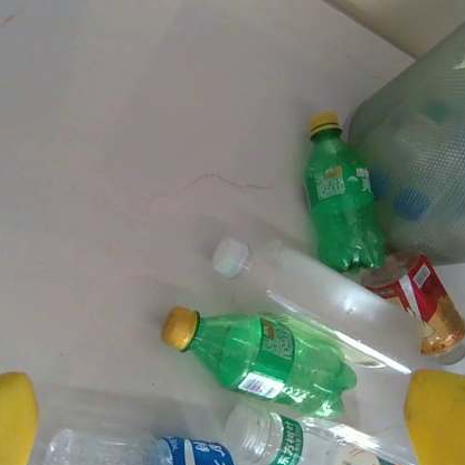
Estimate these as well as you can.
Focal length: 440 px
Operator: The bottle at [253, 353] width?
A. 146mm B. 57mm C. 91mm D. 35mm
Robot: B
Operator: Looking at this photo, what's the depth of the bottle at [253, 353]?
A. 316mm B. 471mm
Robot: A
Operator: the white cap at [230, 254] how wide
A. 27mm B. 12mm
Robot: A
Operator: the depth at the white cap at [230, 254]?
A. 558mm B. 350mm C. 138mm D. 220mm
Robot: B
